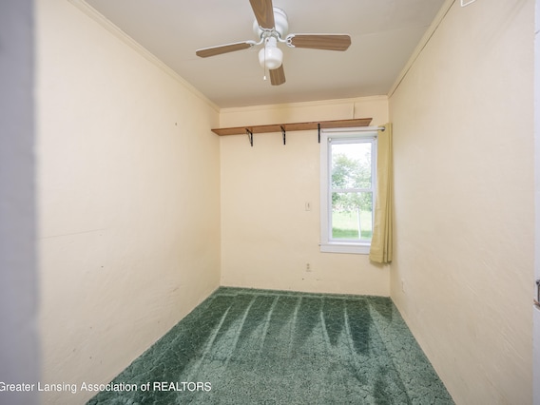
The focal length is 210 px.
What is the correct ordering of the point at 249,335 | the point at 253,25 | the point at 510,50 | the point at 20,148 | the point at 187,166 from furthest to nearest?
the point at 187,166 > the point at 249,335 > the point at 253,25 > the point at 20,148 > the point at 510,50

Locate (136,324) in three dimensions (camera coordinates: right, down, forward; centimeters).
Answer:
(-103, 94, 163)

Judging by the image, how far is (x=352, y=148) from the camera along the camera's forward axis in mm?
2767

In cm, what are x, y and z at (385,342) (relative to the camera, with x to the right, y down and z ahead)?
(98, 118, 177)

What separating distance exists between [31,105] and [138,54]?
93cm

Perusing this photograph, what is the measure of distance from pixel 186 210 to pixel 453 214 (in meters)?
2.22

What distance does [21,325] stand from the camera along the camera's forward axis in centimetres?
101

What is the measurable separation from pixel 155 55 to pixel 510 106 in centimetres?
233

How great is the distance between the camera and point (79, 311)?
4.09 feet

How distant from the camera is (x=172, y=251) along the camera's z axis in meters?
2.04

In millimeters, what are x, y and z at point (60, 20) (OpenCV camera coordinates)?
(-1154, -1003, 1170)

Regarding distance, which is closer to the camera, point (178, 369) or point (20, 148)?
point (20, 148)

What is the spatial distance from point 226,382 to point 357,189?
7.86 feet

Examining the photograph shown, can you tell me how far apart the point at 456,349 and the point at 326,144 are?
2.18 meters

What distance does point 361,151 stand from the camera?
2744mm

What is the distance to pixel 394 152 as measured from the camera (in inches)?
92.5

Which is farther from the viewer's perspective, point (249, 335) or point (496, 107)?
point (249, 335)

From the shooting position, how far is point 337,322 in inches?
81.3

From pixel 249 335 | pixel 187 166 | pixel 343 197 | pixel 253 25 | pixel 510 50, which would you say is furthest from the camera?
pixel 343 197

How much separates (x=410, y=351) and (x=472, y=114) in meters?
1.73

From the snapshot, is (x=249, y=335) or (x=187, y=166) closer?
(x=249, y=335)

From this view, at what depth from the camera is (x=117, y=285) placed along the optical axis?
148cm

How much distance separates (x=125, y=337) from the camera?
1.54 metres
